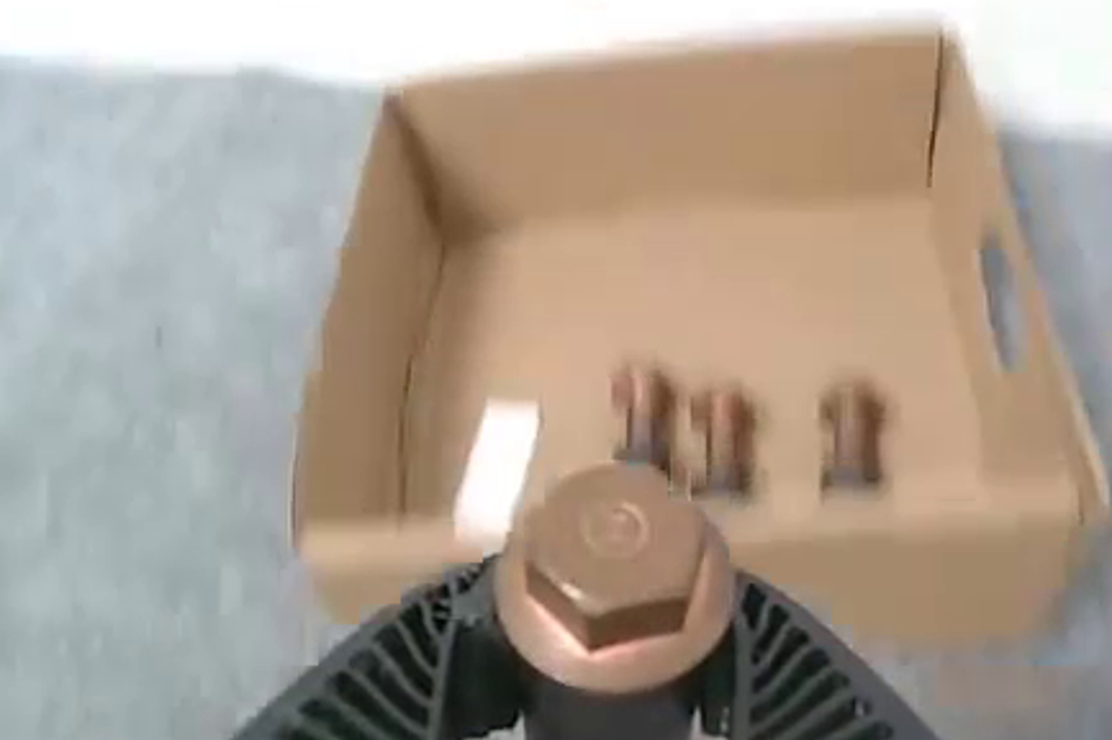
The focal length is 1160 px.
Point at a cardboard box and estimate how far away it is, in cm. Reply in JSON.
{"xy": [781, 217], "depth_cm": 42.4}
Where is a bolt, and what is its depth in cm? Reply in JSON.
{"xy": [848, 409], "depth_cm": 34.9}
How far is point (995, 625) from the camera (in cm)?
30.2
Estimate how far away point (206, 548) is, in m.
0.36
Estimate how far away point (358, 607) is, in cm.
29.7
